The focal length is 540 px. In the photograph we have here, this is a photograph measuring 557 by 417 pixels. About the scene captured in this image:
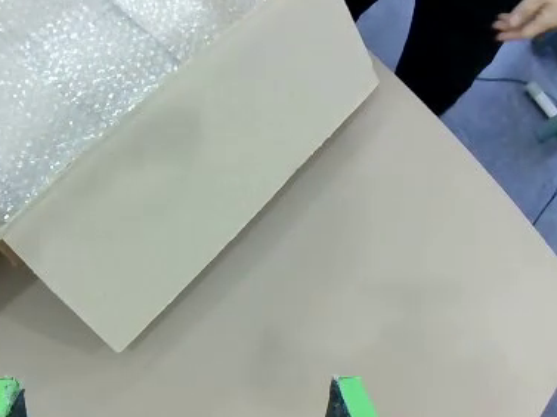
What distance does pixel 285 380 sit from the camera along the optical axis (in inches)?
16.30

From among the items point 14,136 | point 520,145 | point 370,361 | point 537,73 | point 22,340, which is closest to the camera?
point 22,340

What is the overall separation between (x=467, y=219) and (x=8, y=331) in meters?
0.427

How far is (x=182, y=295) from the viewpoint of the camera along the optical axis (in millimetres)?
411

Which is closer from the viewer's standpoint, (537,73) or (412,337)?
(412,337)

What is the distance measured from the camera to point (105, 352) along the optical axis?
38.2cm

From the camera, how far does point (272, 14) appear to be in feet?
1.276

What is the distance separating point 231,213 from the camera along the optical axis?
0.386 m

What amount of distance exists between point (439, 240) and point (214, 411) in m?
0.258

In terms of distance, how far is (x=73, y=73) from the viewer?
1.407 feet

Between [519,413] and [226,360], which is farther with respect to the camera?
[519,413]

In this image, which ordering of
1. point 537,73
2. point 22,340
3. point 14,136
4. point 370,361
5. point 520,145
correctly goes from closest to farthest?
point 22,340 → point 14,136 → point 370,361 → point 520,145 → point 537,73

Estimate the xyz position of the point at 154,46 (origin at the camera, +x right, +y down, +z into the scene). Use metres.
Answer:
(-0.104, -0.141, 0.438)

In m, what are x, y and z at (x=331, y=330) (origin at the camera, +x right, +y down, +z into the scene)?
(0.045, 0.101, 0.436)

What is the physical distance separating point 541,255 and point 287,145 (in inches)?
12.33

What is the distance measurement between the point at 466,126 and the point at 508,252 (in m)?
1.281

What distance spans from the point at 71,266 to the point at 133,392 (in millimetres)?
122

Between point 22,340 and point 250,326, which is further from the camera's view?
point 250,326

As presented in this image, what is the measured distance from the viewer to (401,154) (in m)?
0.505

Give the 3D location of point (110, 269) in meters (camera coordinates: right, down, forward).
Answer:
(-0.110, 0.040, 0.336)

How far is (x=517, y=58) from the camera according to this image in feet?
6.161

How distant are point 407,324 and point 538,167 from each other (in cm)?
153.9

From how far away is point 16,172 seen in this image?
1.282 ft
